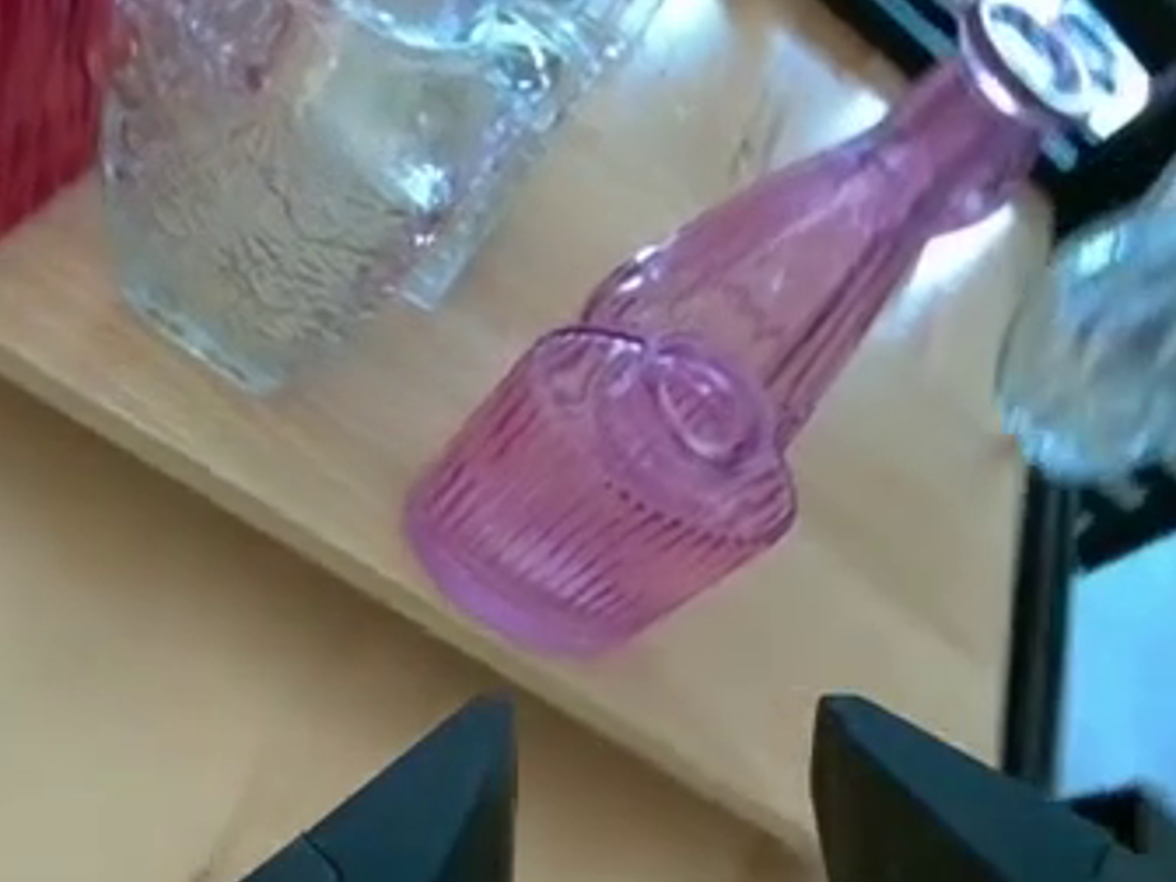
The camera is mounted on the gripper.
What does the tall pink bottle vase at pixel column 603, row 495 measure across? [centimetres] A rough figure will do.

8

